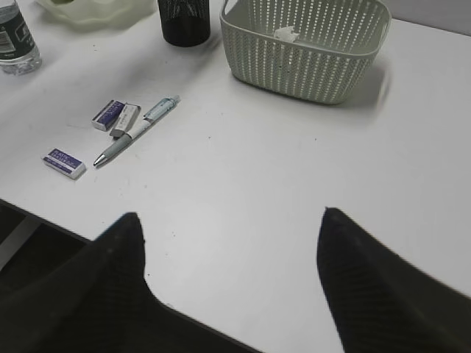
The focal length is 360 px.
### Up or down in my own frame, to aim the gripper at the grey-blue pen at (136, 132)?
Move the gripper down.

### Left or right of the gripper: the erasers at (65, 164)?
Looks like left.

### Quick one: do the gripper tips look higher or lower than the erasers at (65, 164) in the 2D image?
In the 2D image, the gripper tips appear lower than the erasers at (65, 164).

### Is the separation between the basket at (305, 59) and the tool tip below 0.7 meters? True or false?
True.

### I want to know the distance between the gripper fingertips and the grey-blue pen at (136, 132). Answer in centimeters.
It's 34.8 centimeters.

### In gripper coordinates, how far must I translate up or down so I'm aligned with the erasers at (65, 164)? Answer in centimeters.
It's 9.6 centimeters down.

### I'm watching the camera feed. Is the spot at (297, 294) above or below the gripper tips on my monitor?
The spot at (297, 294) appears below the gripper tips in the picture.

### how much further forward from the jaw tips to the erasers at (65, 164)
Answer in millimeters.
Approximately 274 millimeters.

